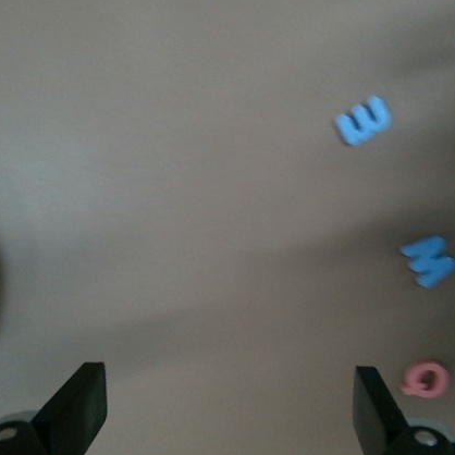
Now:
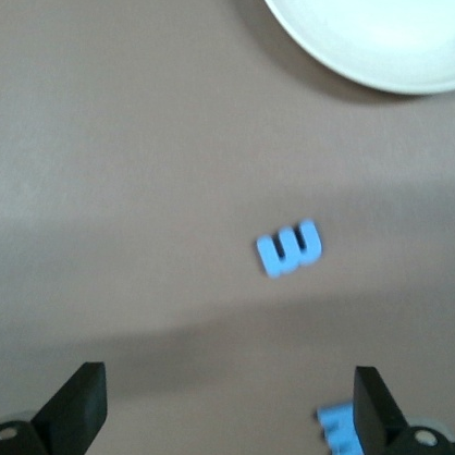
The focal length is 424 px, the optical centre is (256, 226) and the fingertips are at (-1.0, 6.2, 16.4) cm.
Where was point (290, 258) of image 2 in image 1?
[365, 128]
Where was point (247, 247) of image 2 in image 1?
[328, 126]
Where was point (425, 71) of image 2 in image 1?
out of view
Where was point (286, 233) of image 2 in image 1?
[358, 109]
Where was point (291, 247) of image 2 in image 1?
[365, 119]
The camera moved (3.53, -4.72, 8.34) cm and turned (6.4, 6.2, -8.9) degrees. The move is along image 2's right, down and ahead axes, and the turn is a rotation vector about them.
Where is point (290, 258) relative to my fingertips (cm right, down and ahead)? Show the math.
Same point in image 1: (365, 128)
Lens distortion: small
With the camera's turn undone = (365, 128) rotated by (-6.4, -6.2, 8.9) degrees = (326, 192)
Disparity in y = 192 − 258 = -66 px
Pixels from centre = 192 − 226 = -34 px
Depth = (focal length × move down − pixels from centre × move ahead) / disparity = (424 × (-4.72) − (-34) × 8.34) / (-66) = (-2001.28 − (-283.56)) / (-66) = -1717.72 / (-66) = 26.0 cm
Right of the camera = (x − centre x) × depth / focal length = (290 − 256) × 26.0 / 424 = 2.1 cm
Down from the camera = (y − centre y) × depth / focal length = (258 − 226) × 26.0 / 424 = 2.0 cm
From the fingertips = (right, down, depth) − fingertips = (2.1, 2.0, 26.0) − (-1.0, 6.2, 16.4) = (3.1, -4.2, 9.6) cm
Is that point where the fingertips would close? no
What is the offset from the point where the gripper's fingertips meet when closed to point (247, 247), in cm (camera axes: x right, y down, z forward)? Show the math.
Same point in image 1: (328, 126)
Lens distortion: small
With the camera's turn undone = (328, 126) rotated by (-6.4, -6.2, 8.9) degrees = (291, 184)
Disparity in y = 184 − 247 = -63 px
Pixels from centre = 184 − 226 = -42 px
Depth = (focal length × move down − pixels from centre × move ahead) / disparity = (424 × (-4.72) − (-42) × 8.34) / (-63) = (-2001.28 − (-350.28)) / (-63) = -1651 / (-63) = 26.2 cm
Right of the camera = (x − centre x) × depth / focal length = (247 − 256) × 26.2 / 424 = -0.6 cm
Down from the camera = (y − centre y) × depth / focal length = (247 − 226) × 26.2 / 424 = 1.3 cm
From the fingertips = (right, down, depth) − fingertips = (-0.6, 1.3, 26.2) − (-1.0, 6.2, 16.4) = (0.4, -4.9, 9.8) cm
Is that point where the fingertips would close? no
